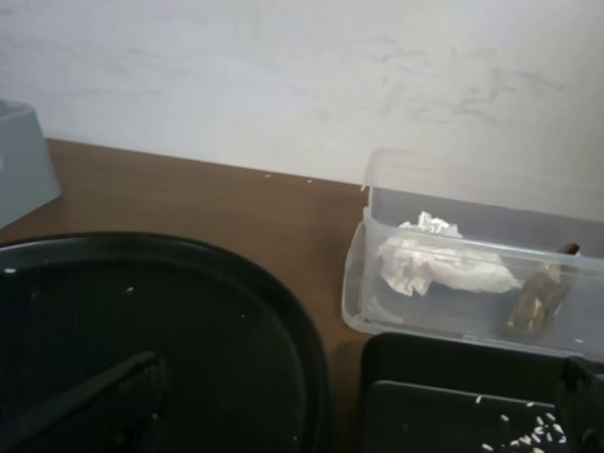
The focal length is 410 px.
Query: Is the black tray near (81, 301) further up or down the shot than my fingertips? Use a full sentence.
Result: In the shot, the black tray near (81, 301) appears further up.
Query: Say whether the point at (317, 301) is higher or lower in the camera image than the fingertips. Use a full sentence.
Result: The point at (317, 301) is higher in the camera image.
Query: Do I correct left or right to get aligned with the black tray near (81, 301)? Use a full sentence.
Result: Aligning the TCP with the black tray near (81, 301) requires a shift to the left.
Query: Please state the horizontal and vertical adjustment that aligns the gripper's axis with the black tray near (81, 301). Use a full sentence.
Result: The sideways and vertical offset from the gripper's axis to the black tray near (81, 301) is 0.233 m to the left and 0.127 m down.
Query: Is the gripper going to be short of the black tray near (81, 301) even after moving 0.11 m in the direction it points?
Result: yes
